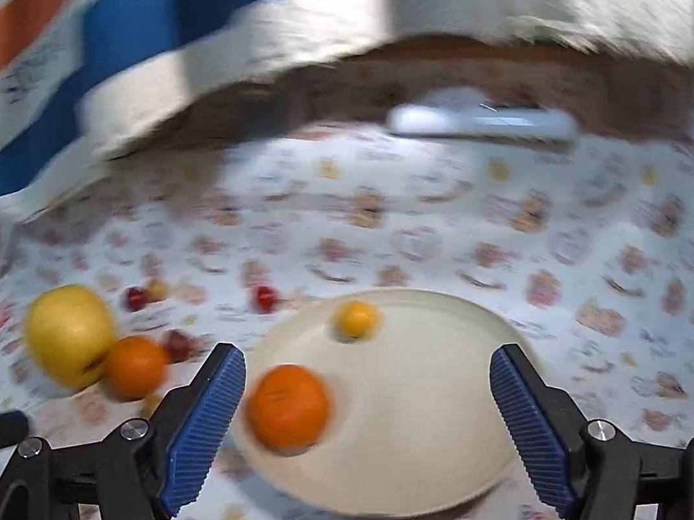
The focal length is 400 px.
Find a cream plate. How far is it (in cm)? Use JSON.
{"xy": [417, 439], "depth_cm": 21.6}
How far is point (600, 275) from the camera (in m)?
0.304
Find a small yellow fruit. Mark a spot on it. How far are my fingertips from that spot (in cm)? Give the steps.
Where the fingertips would meet: pixel (372, 352), depth ≈ 12.9 cm
Small yellow fruit: pixel (355, 319), depth ≈ 29.8 cm
Ahead = object depth - fingertip depth = 29.8 - 12.9 = 16.9 cm
Right of the fingertips ≈ -1.1 cm
Down from the fingertips ≈ 2.1 cm
Straight-line distance = sqrt(ahead^2 + right^2 + down^2) = sqrt(16.9^2 + (-1.1)^2 + 2.1^2) = 17.1 cm
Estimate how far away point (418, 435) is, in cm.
21.8
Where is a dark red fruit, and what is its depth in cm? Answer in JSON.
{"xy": [135, 298], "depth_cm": 36.2}
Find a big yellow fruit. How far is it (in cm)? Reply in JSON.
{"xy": [70, 330], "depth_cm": 22.9}
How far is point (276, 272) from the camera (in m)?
0.370
